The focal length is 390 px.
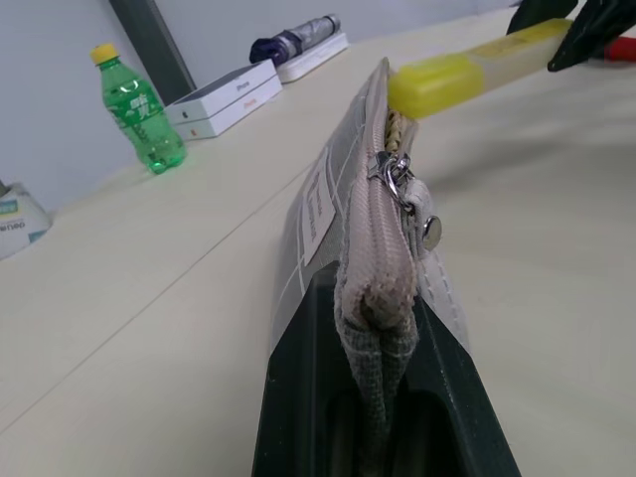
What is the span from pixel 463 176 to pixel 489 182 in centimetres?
1.9

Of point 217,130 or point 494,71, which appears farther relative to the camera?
point 217,130

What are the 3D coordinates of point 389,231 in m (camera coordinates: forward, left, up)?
(0.068, -0.012, 0.002)

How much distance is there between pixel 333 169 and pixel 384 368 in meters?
0.098

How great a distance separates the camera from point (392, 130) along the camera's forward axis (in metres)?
0.118

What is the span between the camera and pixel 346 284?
6.1cm

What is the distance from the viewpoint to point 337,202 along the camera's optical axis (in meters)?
0.133

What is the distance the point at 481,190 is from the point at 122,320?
23.7cm

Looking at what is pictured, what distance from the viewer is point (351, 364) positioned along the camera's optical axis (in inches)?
2.36

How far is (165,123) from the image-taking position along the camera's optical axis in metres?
0.479

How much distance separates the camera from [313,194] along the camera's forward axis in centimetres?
15.8

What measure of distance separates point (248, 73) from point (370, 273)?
1.937 feet

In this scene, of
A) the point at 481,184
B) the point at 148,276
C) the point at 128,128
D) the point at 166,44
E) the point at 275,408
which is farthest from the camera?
the point at 166,44

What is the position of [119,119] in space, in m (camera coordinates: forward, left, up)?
(0.451, 0.229, 0.142)

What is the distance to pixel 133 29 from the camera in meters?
0.822

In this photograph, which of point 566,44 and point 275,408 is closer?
point 275,408

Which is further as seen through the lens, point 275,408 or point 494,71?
point 494,71

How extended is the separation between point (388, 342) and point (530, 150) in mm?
235

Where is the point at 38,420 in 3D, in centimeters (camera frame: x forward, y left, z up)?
(19.7, 14.1, -9.1)

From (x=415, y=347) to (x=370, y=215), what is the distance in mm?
25

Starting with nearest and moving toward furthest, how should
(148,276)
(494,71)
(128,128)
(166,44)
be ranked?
(494,71) < (148,276) < (128,128) < (166,44)

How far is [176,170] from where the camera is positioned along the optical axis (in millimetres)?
485

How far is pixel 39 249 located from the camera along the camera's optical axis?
0.420m
